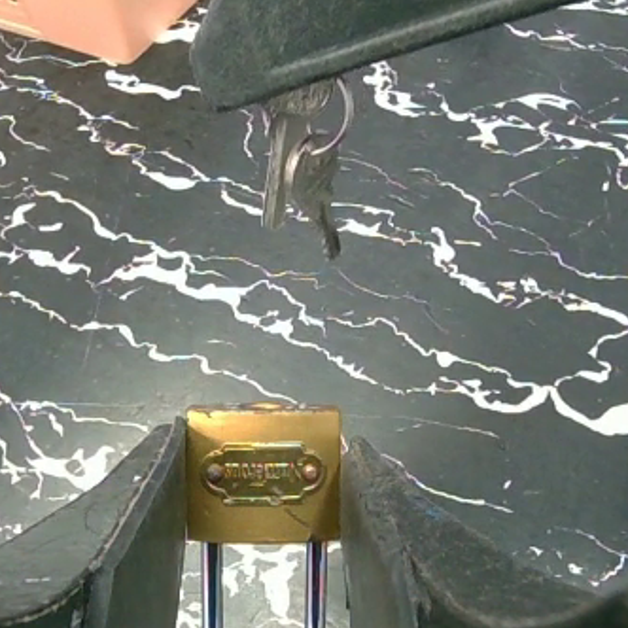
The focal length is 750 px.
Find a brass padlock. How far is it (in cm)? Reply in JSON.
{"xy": [261, 460], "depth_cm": 13.9}
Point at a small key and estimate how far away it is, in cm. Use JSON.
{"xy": [292, 110], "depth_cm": 13.4}
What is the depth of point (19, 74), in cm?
43.7
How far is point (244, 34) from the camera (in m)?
0.125
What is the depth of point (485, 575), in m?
0.080
